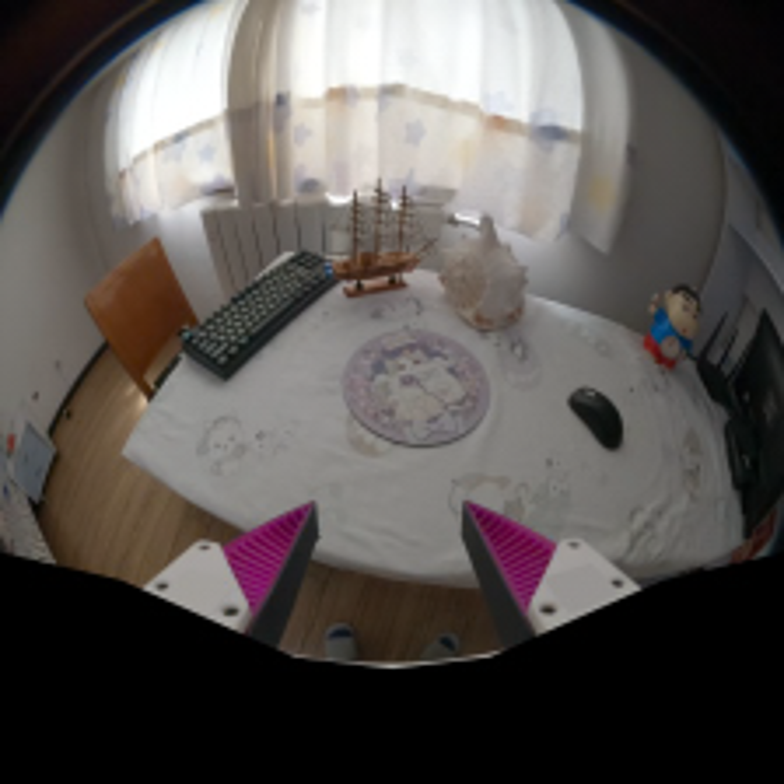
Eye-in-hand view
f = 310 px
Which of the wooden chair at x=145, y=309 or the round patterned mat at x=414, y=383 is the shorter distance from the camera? The closer one is the round patterned mat.
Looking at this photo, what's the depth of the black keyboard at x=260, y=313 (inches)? It's about 19.4 inches away.
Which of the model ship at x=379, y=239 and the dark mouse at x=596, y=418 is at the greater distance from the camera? My answer is the model ship.
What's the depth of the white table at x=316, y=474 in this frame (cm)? Roughly 36.1 centimetres from the viewpoint.
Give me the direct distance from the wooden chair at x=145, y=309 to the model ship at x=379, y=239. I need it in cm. Looks like 78.9 centimetres.
